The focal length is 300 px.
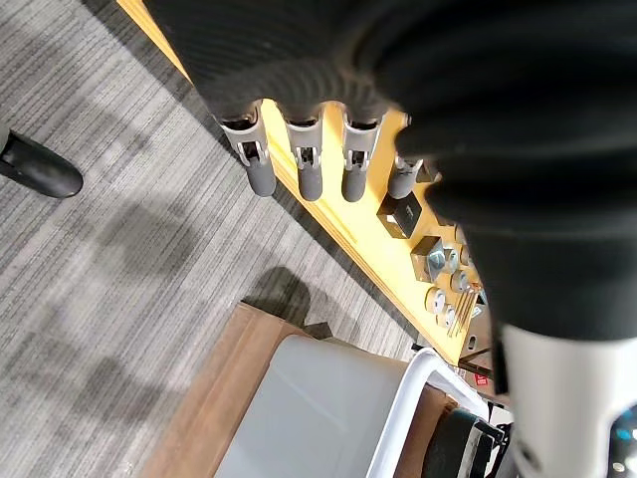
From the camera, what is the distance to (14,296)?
43.8 centimetres

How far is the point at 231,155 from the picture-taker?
2.141ft

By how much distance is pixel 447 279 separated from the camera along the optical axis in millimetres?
1073

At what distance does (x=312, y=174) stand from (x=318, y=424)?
419 millimetres

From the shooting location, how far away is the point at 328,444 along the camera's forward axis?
419 millimetres

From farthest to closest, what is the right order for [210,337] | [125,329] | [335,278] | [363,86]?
[335,278]
[210,337]
[125,329]
[363,86]

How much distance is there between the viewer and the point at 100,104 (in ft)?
1.587

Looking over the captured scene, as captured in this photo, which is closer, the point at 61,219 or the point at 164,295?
the point at 61,219

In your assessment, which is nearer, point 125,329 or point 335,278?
point 125,329

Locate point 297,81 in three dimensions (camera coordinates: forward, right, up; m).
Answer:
(0.073, -0.008, 0.040)

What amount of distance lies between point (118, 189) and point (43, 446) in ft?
1.427

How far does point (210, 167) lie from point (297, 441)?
0.527 m

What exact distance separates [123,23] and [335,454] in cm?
73.9

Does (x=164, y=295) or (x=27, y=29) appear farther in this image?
(x=164, y=295)

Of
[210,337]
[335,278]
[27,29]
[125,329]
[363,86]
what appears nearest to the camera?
[363,86]

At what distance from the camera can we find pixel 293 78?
0.072 metres

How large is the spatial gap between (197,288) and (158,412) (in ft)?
0.847

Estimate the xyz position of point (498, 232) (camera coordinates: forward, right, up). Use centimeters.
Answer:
(5.1, 2.8, 0.3)

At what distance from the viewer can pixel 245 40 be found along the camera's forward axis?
6.1cm

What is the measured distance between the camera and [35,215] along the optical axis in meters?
0.446

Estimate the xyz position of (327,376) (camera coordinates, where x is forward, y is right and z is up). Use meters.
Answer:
(0.483, -0.003, -0.207)

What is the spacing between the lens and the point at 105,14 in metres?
0.473

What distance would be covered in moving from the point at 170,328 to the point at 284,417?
0.964 feet
